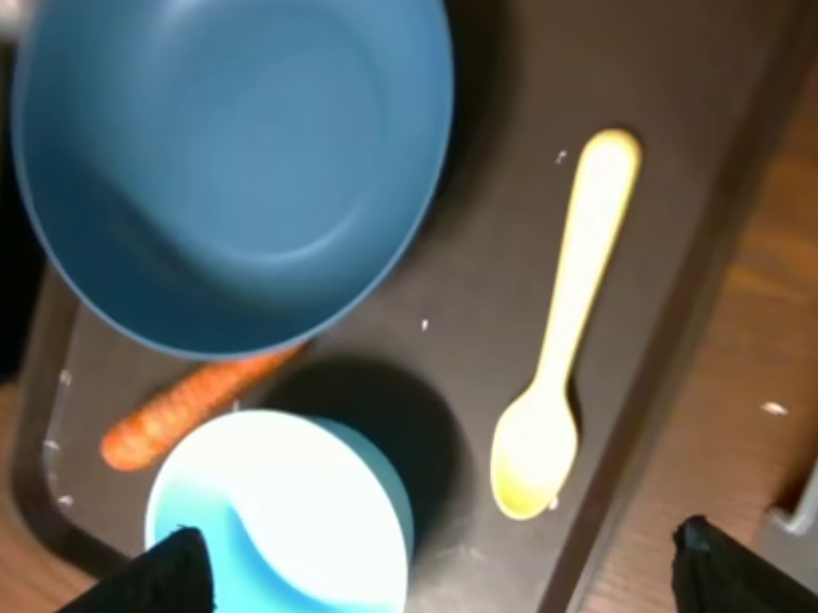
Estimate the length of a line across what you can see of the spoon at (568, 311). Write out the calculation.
Real size: about 16.6 cm
Edge pixels: (516, 519), (614, 129)
Size in pixels = sqrt((614 - 516)^2 + (519 - 129)^2) = 402 px
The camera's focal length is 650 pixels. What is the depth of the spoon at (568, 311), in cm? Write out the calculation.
Depth = focal length * real size / size in pixels = 650 * 16.6 / 402 = 26.8 cm
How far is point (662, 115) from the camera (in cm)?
25.9
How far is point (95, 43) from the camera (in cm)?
29.5
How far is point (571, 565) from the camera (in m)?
0.277
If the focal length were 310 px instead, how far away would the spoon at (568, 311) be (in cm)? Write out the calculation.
Depth = focal length * real size / size in pixels = 310 * 16.6 / 402 = 12.8 cm
